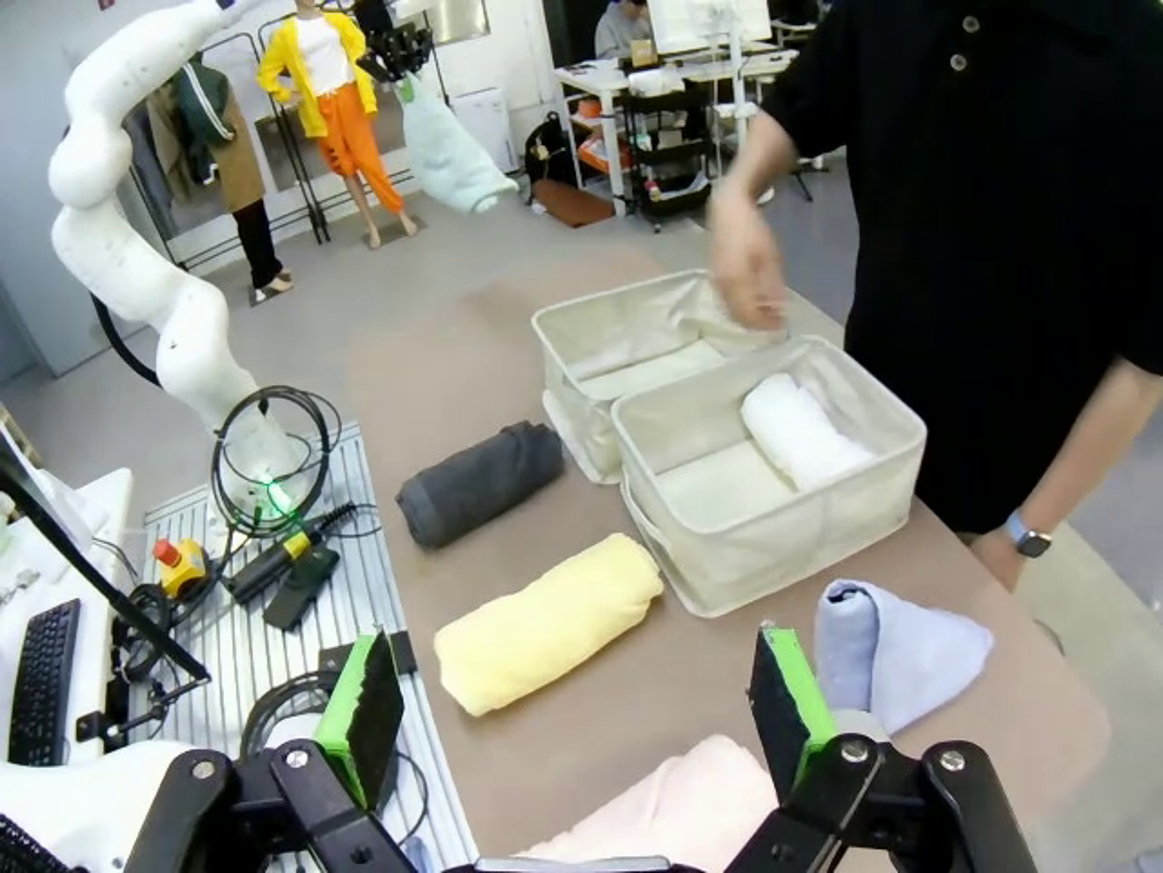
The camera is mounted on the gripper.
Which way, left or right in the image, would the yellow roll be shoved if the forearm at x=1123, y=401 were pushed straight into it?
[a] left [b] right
a
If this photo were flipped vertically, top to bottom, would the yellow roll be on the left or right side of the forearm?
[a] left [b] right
a
